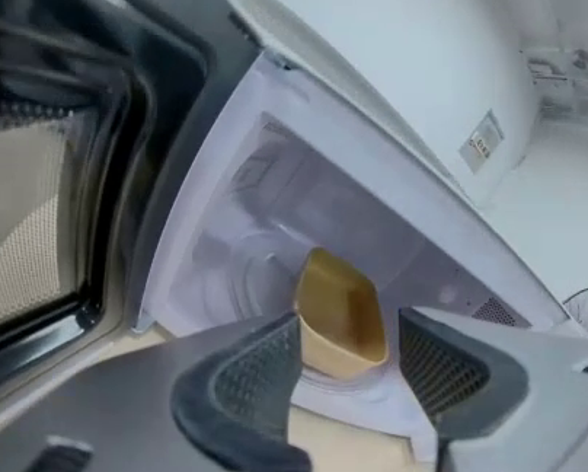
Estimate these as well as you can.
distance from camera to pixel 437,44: 1046 millimetres.
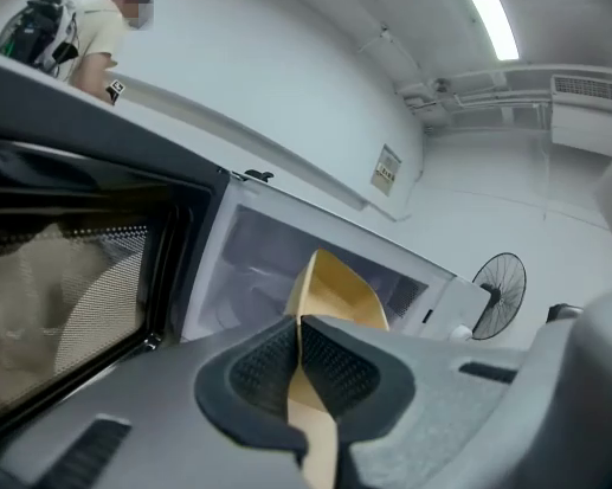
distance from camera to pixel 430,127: 2221 millimetres.
